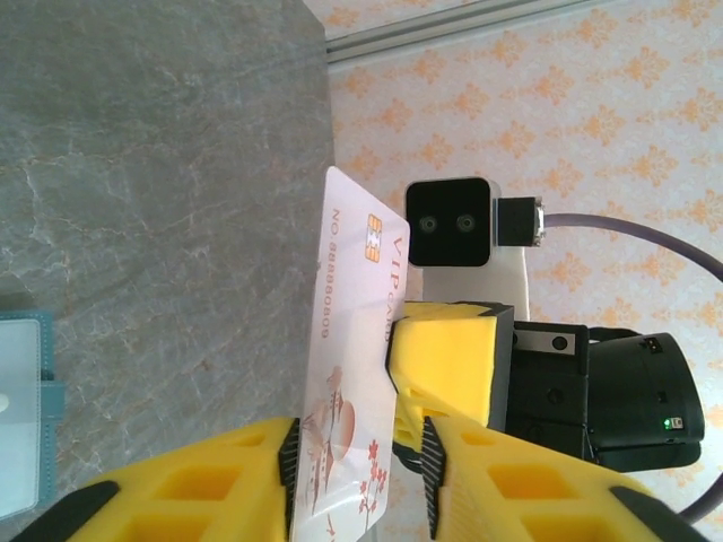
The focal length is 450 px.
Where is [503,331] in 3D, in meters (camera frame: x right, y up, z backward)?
(0.048, -0.019, -0.145)

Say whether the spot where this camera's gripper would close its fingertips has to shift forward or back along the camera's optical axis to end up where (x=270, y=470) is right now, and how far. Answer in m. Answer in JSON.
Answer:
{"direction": "back", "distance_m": 0.026}

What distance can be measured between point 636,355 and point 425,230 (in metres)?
0.13

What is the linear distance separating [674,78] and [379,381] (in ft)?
2.38

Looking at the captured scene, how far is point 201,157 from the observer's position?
0.40 metres

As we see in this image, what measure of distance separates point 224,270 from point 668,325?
59.7cm

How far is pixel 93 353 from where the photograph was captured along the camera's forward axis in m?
0.29

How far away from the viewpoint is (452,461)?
0.229ft

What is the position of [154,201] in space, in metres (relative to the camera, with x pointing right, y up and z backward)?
(-0.157, 0.055, -0.345)

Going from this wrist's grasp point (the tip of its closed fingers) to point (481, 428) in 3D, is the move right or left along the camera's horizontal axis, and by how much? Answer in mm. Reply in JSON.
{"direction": "right", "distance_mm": 22}

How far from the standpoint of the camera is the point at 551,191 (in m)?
0.67

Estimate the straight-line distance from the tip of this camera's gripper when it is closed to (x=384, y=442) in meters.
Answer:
0.03

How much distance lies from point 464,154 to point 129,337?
1.878 feet

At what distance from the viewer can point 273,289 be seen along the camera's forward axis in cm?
50.8

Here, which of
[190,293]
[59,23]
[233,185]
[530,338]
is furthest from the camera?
[233,185]

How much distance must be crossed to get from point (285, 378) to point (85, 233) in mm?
293

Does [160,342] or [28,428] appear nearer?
[28,428]

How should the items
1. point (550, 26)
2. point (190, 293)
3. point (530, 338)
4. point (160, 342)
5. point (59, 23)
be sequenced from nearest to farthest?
point (530, 338)
point (59, 23)
point (160, 342)
point (190, 293)
point (550, 26)

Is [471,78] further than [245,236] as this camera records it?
Yes

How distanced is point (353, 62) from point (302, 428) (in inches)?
31.19

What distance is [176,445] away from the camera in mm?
349

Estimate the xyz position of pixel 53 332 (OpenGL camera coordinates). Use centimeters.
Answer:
(-18.0, -3.6, -26.2)

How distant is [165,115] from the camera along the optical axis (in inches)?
14.26

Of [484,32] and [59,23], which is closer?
[59,23]

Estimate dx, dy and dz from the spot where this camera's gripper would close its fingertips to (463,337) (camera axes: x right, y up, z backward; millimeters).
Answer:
(30, 16, -36)

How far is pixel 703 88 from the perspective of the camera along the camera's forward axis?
60.4 centimetres

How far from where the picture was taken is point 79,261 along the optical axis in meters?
0.28
